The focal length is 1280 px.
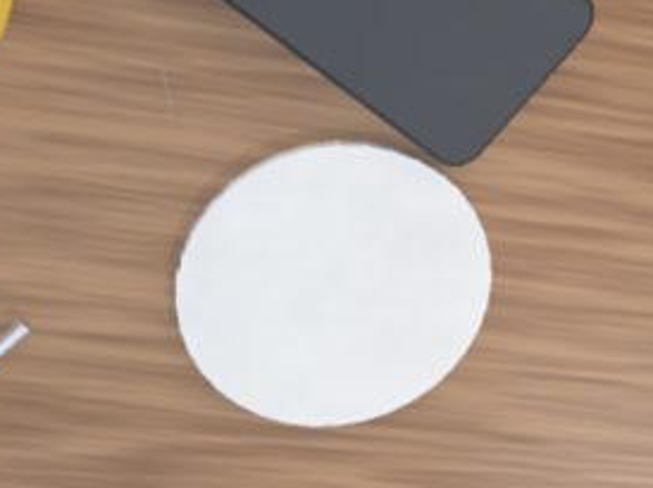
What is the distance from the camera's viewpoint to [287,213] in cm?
40.6

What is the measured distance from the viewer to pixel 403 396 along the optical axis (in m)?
0.445

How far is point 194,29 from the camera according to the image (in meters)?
0.379

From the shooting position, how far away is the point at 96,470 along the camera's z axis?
443 millimetres

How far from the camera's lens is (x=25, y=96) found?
380 millimetres
